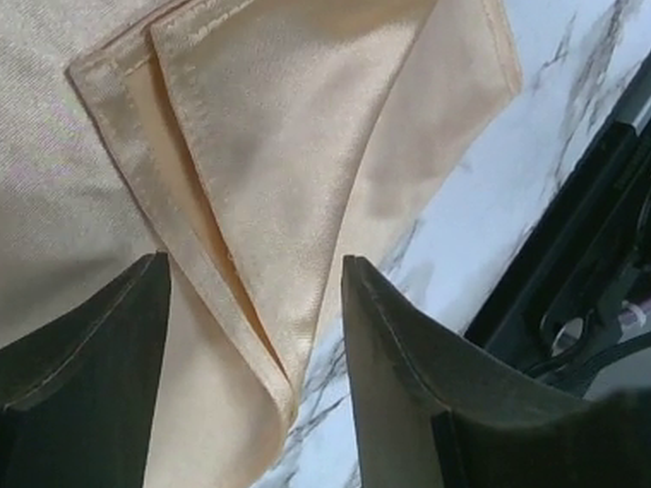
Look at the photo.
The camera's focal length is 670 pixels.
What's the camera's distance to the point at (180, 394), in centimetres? around 18.7 cm
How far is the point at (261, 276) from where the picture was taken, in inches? around 7.4 in
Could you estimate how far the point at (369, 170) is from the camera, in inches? around 8.0 in
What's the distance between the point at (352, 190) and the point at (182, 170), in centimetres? around 5.8 cm
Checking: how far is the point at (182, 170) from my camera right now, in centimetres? around 16.0 cm
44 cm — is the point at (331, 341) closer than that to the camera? yes
